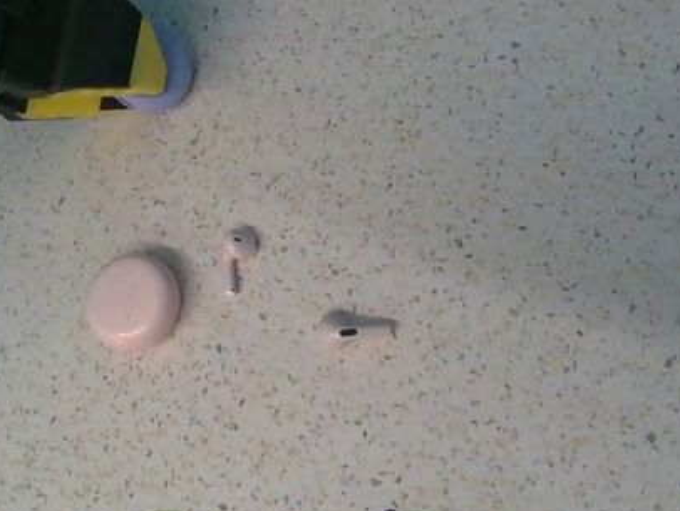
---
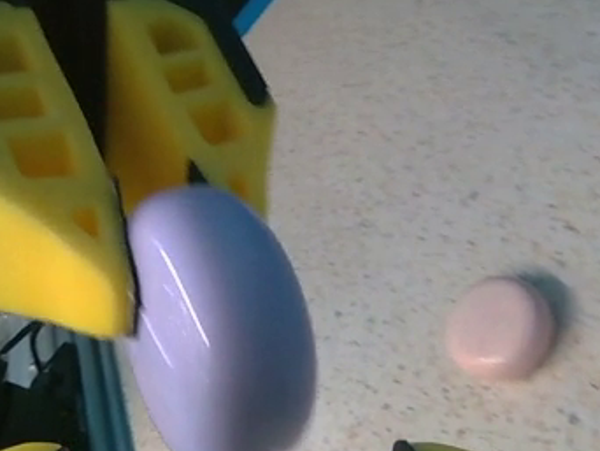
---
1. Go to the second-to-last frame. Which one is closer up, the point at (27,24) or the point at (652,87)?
point at (27,24)
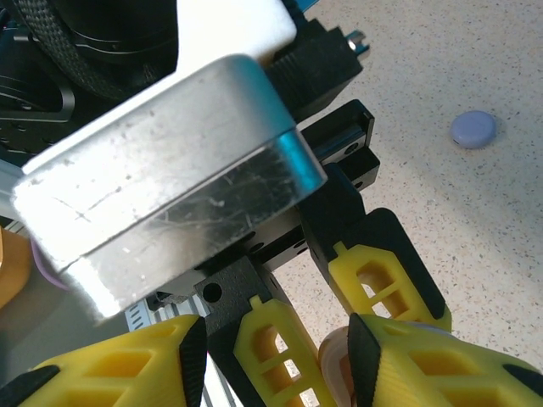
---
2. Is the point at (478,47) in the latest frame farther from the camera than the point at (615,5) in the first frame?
Yes.
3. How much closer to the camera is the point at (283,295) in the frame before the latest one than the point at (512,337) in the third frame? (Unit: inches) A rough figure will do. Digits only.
8
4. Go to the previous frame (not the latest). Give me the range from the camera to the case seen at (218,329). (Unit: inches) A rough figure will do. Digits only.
4
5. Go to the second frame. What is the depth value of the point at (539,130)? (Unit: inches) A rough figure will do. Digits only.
15
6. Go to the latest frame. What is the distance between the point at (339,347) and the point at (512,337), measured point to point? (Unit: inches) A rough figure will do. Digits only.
12
